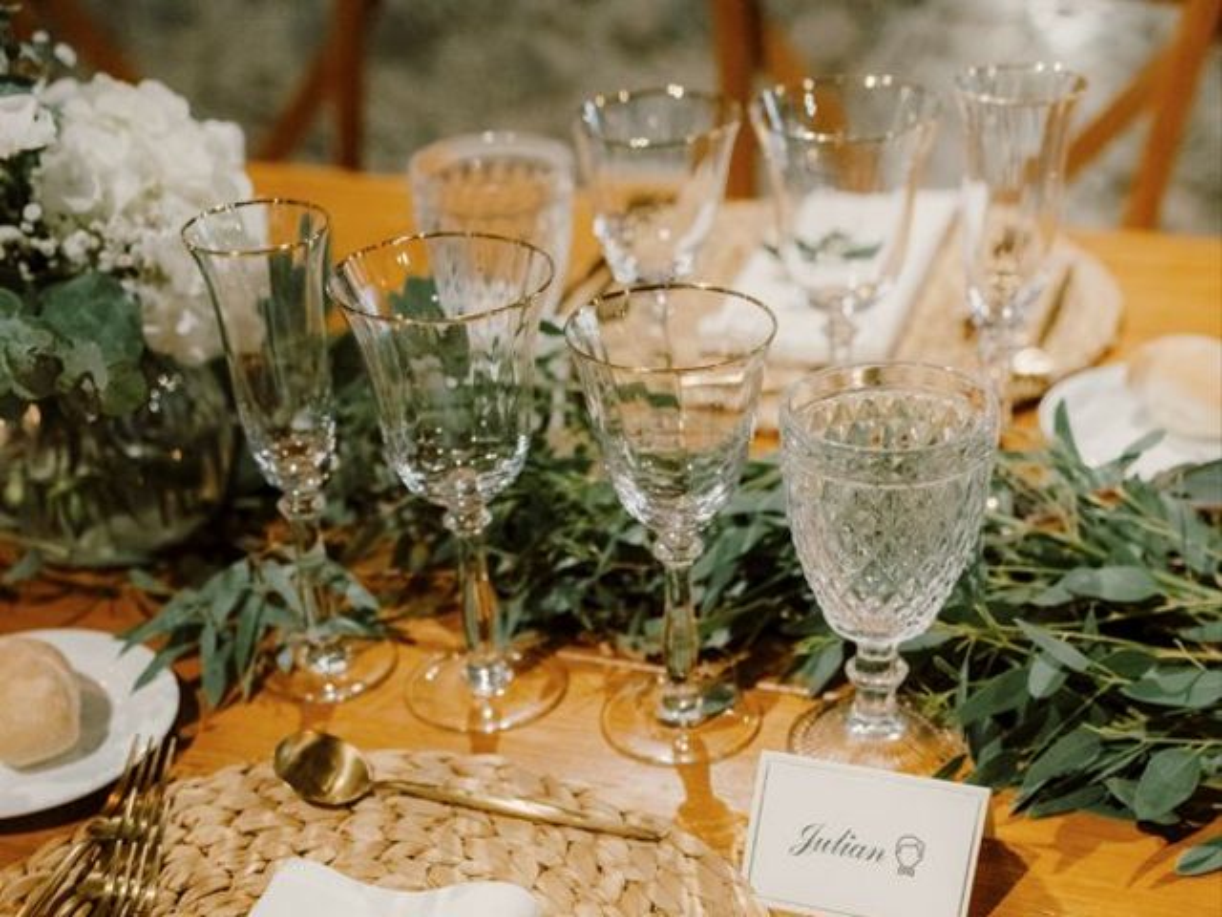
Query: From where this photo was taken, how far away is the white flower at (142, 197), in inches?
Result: 46.9 inches
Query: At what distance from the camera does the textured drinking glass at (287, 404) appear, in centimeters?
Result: 114.5 centimeters
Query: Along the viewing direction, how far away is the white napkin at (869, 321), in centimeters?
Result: 140.5 centimeters
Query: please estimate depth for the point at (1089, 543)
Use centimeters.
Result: 115.6 centimeters
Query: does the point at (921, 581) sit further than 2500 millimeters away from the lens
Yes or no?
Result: no
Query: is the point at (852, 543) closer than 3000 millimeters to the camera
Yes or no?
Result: yes
